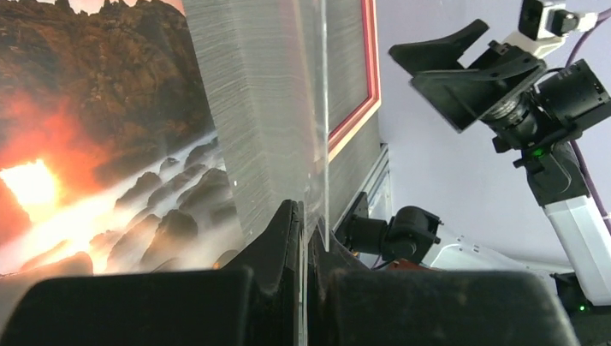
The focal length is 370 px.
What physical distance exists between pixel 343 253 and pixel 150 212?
0.214m

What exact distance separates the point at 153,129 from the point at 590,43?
0.765 metres

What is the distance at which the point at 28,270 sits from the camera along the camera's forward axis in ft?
0.654

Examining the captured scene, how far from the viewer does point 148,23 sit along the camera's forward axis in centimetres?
25.6

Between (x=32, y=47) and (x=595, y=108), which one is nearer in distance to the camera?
(x=32, y=47)

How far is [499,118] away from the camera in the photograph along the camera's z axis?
42.7 cm

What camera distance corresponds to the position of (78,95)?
216 mm

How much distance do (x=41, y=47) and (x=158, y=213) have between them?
13.0 centimetres

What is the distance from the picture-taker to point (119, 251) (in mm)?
249

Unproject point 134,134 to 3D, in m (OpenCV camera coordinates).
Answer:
(-0.116, -0.027, 0.253)

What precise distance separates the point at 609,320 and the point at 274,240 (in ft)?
1.962

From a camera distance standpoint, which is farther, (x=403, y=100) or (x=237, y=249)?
(x=403, y=100)

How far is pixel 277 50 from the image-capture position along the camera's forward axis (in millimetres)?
422

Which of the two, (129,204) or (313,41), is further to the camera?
(313,41)

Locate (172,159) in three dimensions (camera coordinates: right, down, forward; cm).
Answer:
(-10.2, -1.0, 28.4)

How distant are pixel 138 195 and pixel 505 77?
1.152 ft

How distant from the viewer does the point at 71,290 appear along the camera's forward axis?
0.034m

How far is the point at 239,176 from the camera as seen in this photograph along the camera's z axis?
37.2cm

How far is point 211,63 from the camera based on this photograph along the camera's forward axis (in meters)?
0.323

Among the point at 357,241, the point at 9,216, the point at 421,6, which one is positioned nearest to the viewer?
the point at 9,216

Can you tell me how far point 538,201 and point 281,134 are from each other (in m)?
0.344

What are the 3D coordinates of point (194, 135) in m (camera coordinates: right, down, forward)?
(-0.091, -0.031, 0.304)

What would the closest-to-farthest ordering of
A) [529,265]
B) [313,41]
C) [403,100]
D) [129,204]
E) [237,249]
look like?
[129,204]
[237,249]
[313,41]
[403,100]
[529,265]
